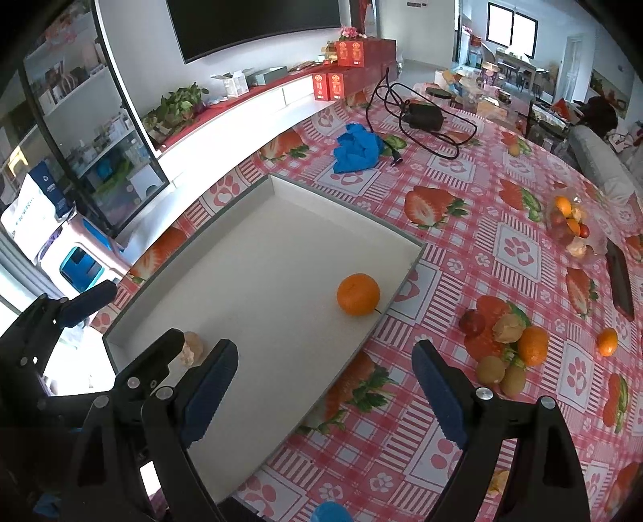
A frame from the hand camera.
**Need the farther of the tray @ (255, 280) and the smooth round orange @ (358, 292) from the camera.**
The tray

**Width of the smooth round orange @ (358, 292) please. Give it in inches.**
Approximately 1.4 in

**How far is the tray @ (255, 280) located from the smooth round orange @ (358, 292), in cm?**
Approximately 10.9 cm

